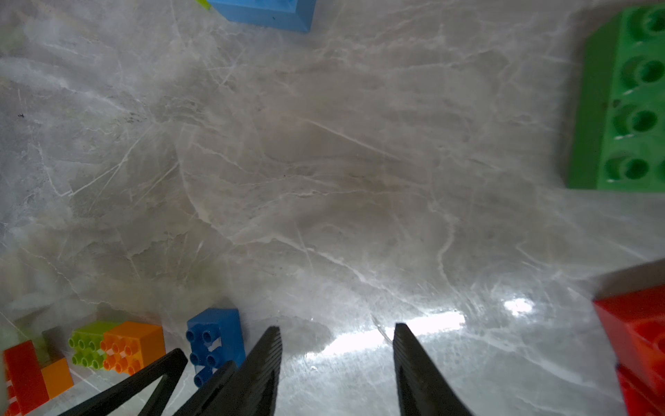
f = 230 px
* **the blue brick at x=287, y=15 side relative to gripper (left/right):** Left.
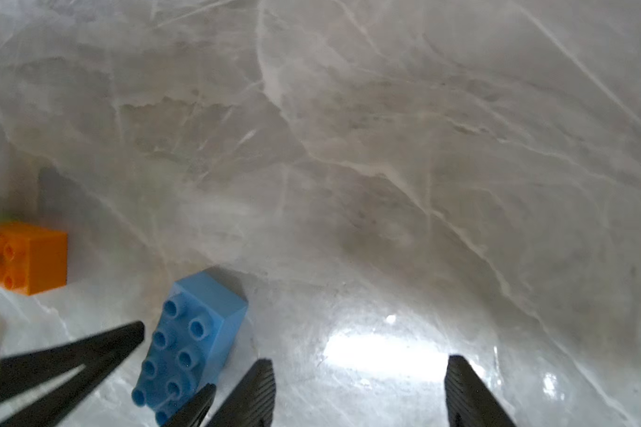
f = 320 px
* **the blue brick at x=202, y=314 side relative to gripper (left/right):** Left.
